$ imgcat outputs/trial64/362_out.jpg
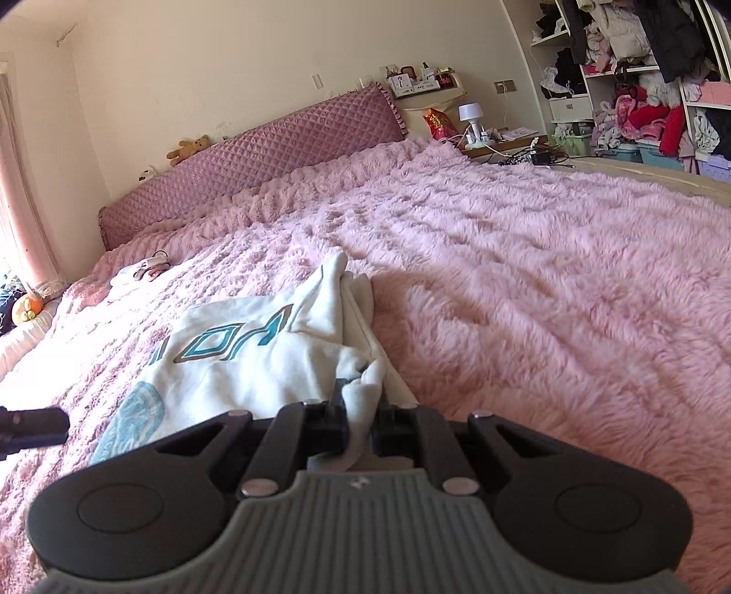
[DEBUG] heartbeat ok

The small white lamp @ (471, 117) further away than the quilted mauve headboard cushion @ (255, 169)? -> No.
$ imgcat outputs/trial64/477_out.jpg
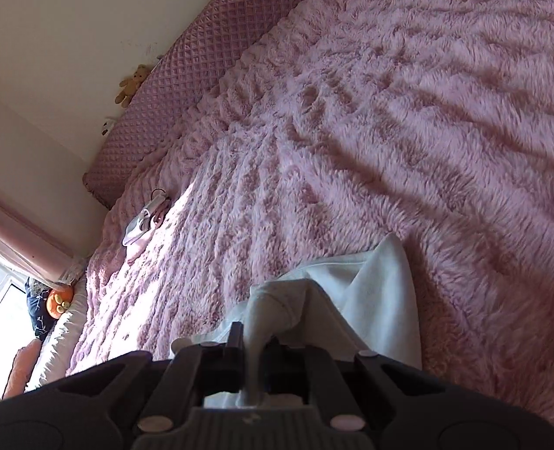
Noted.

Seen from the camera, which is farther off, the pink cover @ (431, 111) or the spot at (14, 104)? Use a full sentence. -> Between the pink cover @ (431, 111) and the spot at (14, 104), the greater distance from the camera belongs to the spot at (14, 104).
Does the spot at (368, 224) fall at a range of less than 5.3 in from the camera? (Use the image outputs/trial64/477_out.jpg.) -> No.
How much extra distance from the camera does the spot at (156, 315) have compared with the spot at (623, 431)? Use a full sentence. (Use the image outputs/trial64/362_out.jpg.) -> The distance from the camera to the spot at (156, 315) exceeds that to the spot at (623, 431) by 20.3 in.
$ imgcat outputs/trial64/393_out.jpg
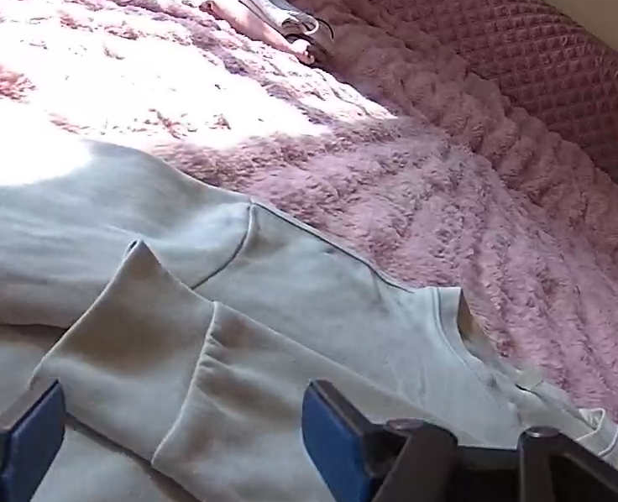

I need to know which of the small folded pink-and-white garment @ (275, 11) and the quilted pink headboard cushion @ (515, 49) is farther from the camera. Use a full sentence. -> For the small folded pink-and-white garment @ (275, 11) versus the quilted pink headboard cushion @ (515, 49), the deeper object is the quilted pink headboard cushion.
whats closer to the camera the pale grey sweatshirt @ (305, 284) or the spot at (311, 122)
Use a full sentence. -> In the comparison between the pale grey sweatshirt @ (305, 284) and the spot at (311, 122), the closer to the camera is the pale grey sweatshirt @ (305, 284).
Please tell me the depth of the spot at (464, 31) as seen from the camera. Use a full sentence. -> Measured from the camera, the spot at (464, 31) is 73.8 in away.
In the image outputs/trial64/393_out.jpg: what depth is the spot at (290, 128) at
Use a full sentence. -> From the lens, the spot at (290, 128) is about 28.8 in away.
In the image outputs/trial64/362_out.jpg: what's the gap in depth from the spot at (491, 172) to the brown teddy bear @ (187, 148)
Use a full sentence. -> Compared with the spot at (491, 172), the brown teddy bear @ (187, 148) is farther from the lens by 41.9 in.
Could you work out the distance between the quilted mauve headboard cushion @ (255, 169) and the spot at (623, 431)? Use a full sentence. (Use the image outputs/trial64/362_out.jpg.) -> Measured in 3D, the distance from the quilted mauve headboard cushion @ (255, 169) to the spot at (623, 431) is 78.2 in.
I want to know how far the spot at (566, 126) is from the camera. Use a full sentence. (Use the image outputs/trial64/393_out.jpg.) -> The distance from the camera to the spot at (566, 126) is 71.9 in.
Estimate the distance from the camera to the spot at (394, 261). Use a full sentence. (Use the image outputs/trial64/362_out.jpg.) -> The distance between the camera and the spot at (394, 261) comes out to 16.2 in.
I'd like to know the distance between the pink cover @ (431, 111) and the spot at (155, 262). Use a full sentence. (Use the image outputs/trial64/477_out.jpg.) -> The distance separating the pink cover @ (431, 111) and the spot at (155, 262) is roughly 33.6 in.
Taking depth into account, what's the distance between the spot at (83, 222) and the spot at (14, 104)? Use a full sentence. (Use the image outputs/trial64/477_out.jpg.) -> Between the spot at (83, 222) and the spot at (14, 104), the distance is 47.8 in.
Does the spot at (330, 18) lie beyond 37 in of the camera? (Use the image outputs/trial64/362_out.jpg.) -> Yes.
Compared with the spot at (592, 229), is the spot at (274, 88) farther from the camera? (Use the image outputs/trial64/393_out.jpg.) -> No.
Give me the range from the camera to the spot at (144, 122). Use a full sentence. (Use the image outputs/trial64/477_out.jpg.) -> The distance from the camera to the spot at (144, 122) is 70.9 in.
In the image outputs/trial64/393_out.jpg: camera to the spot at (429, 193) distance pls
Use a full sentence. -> The spot at (429, 193) is at a depth of 32.7 in.
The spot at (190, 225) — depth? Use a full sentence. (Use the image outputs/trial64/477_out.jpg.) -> The z-distance from the camera to the spot at (190, 225) is 33.6 in.
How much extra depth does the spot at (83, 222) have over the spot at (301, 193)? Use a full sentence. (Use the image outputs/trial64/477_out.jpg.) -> The spot at (83, 222) sits deeper in the scene than the spot at (301, 193), by 54.5 in.
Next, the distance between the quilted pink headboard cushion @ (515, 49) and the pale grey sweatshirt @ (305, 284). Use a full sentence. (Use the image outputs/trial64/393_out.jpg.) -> The pale grey sweatshirt @ (305, 284) lies at a distance from the quilted pink headboard cushion @ (515, 49) of about 68.1 in.
